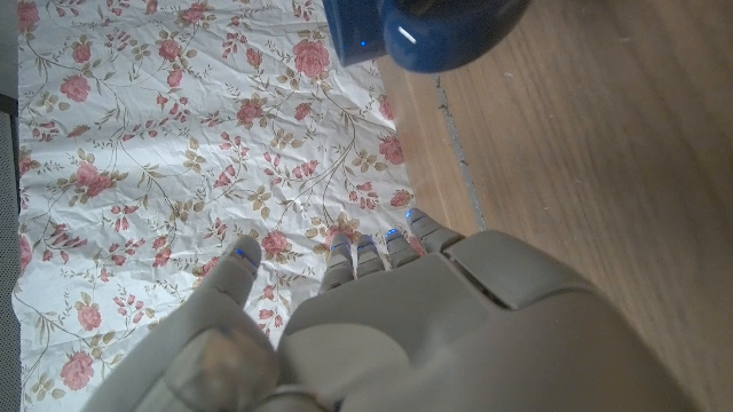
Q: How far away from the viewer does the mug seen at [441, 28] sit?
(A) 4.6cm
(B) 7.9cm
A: (B)
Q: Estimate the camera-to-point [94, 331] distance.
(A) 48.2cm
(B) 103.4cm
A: (A)
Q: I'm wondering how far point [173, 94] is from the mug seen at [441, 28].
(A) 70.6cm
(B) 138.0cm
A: (A)
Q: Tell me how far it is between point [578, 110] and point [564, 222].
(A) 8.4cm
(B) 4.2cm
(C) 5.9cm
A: (C)
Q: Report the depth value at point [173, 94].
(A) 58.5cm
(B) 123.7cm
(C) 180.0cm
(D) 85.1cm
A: (A)
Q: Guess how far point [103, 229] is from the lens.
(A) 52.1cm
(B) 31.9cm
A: (A)
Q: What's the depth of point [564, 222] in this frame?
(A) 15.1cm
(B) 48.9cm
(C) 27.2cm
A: (A)
